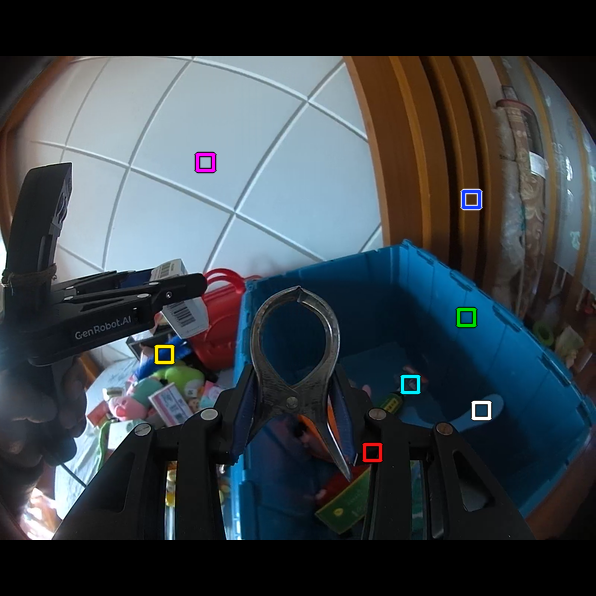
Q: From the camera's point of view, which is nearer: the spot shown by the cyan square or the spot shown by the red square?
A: the spot shown by the red square
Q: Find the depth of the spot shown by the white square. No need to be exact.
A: ~268 millimeters
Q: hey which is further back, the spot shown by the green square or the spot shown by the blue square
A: the spot shown by the blue square
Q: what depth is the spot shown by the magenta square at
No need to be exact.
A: ~568 millimeters
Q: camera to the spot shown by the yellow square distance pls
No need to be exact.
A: ~642 millimeters
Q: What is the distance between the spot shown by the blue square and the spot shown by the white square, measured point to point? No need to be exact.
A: ~643 millimeters
